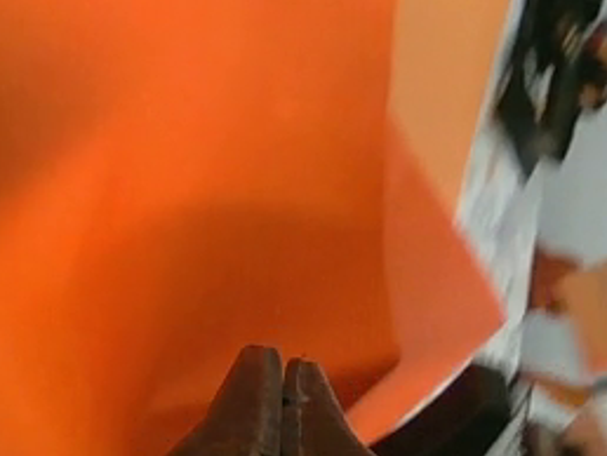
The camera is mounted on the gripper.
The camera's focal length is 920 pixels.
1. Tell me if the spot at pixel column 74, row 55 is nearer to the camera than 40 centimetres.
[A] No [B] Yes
[B] Yes
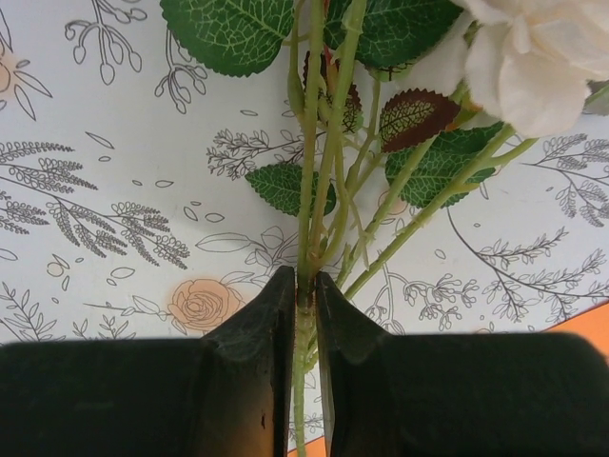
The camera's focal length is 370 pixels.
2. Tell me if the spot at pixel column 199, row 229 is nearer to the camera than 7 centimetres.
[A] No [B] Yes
[A] No
